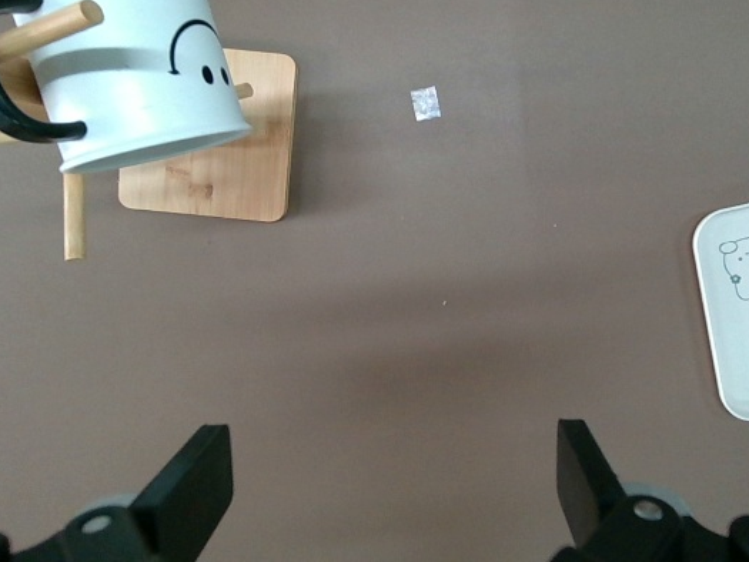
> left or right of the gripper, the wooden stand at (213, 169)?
Confirmed: left.
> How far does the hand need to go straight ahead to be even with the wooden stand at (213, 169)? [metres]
Something like 0.375 metres.
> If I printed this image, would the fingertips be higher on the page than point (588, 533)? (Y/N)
Y.
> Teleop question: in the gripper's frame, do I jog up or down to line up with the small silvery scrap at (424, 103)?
You'd move up.
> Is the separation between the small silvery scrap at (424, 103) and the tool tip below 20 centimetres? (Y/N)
N
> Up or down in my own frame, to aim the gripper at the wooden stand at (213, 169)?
Go up.
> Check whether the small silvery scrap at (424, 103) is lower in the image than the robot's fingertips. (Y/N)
N.
